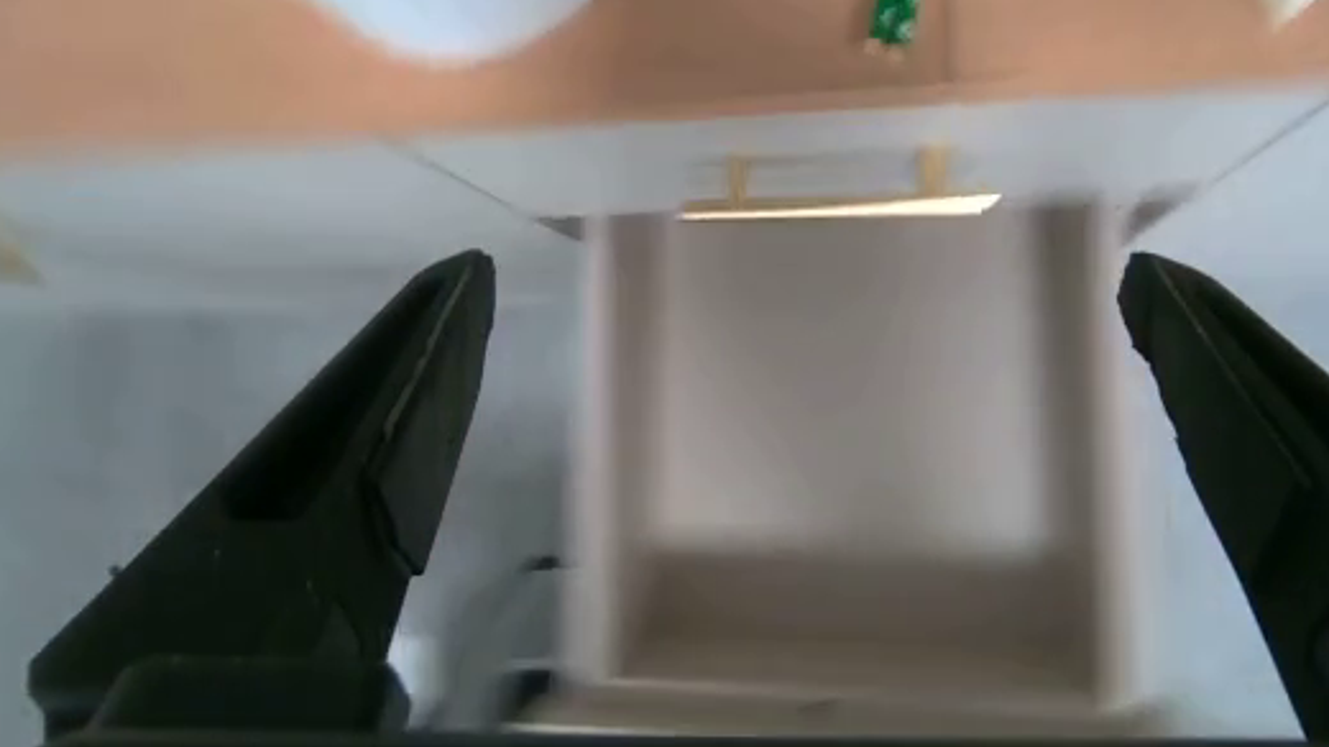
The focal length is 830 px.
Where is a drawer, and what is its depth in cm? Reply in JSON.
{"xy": [854, 510], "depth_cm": 63.6}
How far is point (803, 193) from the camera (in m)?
0.386
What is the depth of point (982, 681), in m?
0.558
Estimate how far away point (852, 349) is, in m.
0.645
